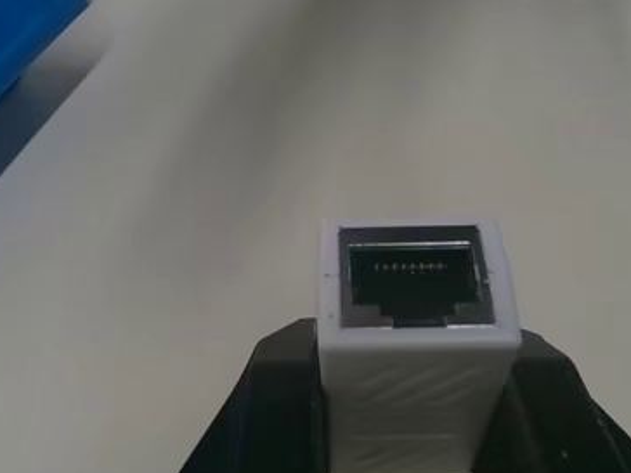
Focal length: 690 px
depth to the white coupler at x=418, y=338 = 7.1cm
depth of the surface at x=39, y=212 = 18.7cm
depth of the surface at x=37, y=184 = 19.5cm
the white coupler at x=418, y=338 to the surface at x=416, y=390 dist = 0.8cm
viewer distance to the surface at x=208, y=129 = 21.3cm
true distance the surface at x=557, y=440 to the surface at x=208, y=129 = 16.7cm
the surface at x=416, y=390 observed depth = 7.6cm
